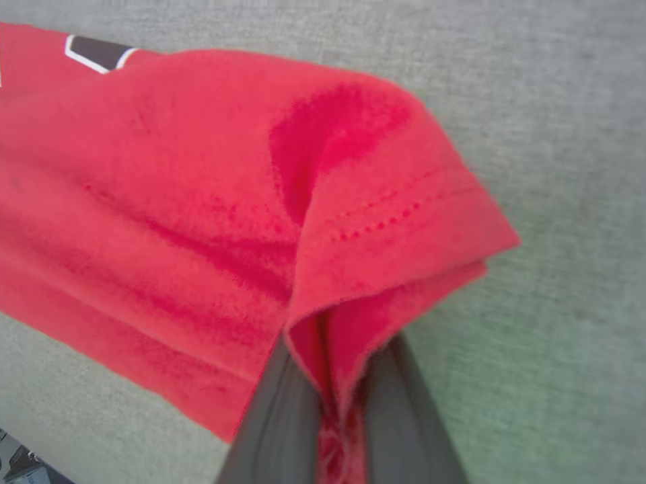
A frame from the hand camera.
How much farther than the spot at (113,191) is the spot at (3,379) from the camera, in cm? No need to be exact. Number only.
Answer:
4
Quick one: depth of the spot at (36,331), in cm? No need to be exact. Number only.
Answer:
16
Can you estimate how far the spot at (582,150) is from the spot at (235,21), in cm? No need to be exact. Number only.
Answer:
12
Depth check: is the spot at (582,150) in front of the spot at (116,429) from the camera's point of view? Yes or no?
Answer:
Yes
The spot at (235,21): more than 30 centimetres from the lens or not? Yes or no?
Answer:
No
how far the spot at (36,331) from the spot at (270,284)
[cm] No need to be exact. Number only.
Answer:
13
